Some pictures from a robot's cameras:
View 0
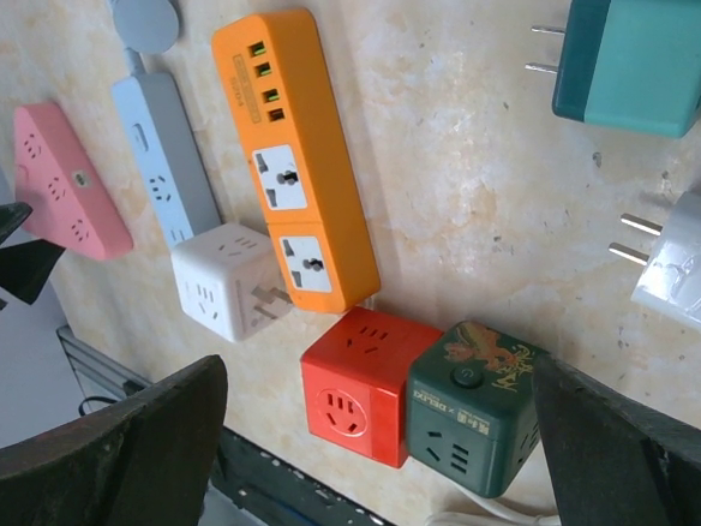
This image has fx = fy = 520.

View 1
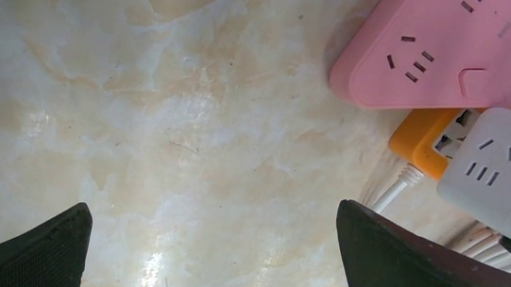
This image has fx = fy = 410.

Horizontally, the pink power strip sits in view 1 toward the right.
